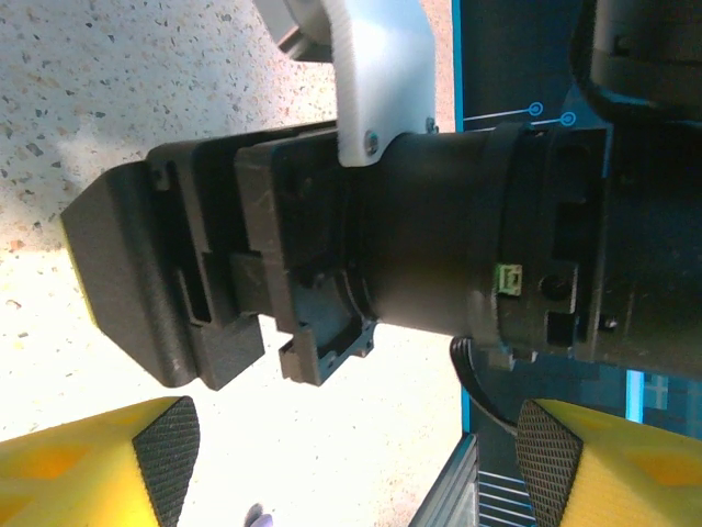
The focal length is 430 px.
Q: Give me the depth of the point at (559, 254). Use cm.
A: Roughly 8.7 centimeters.
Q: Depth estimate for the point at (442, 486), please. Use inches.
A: It's roughly 20.6 inches from the lens.
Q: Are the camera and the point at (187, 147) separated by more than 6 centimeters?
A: Yes.
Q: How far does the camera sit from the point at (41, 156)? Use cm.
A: 14.4 centimeters or so.
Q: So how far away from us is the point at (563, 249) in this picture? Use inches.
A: 3.4 inches or so.
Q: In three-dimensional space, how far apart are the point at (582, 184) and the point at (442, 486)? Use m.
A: About 0.529 meters.
